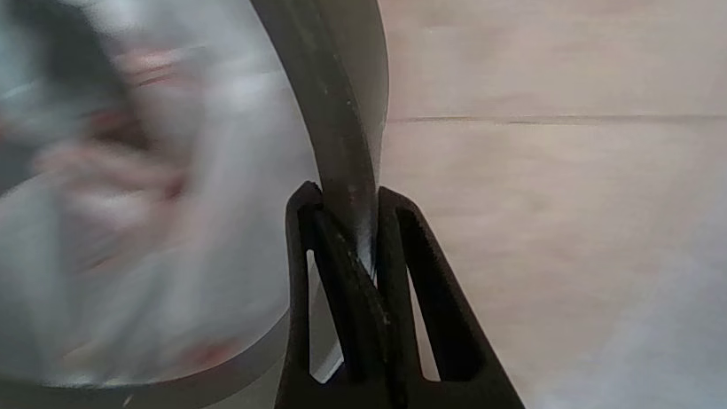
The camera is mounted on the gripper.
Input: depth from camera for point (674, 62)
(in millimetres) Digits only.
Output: 425
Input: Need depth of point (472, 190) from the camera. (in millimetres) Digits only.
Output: 501
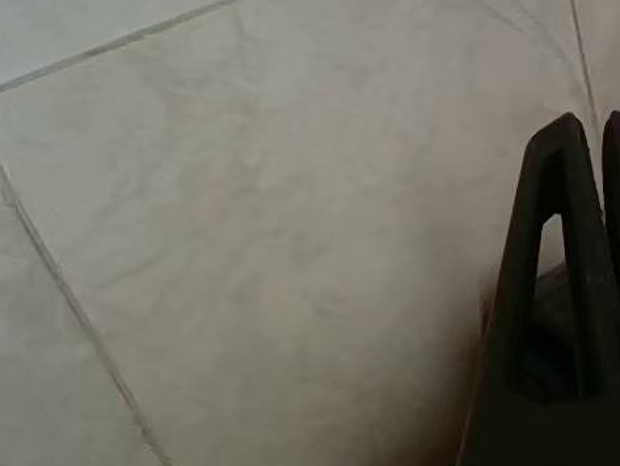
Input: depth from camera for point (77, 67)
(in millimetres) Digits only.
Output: 384
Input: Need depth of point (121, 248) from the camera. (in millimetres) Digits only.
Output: 417
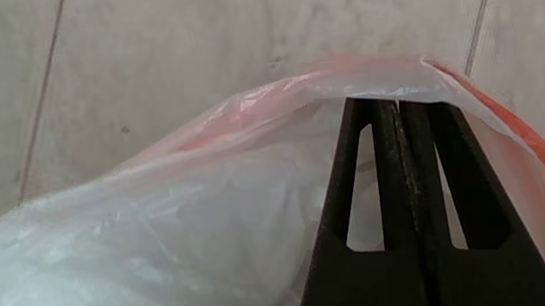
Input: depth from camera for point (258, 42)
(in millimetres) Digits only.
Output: 380
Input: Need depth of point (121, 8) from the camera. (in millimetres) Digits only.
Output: 425
